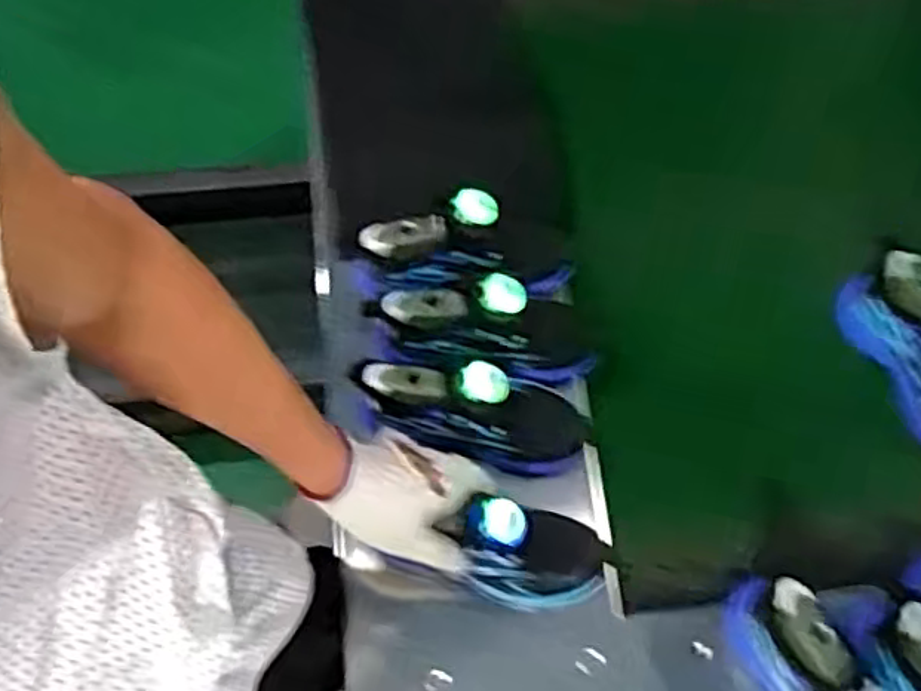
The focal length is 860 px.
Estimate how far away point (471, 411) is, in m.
0.711
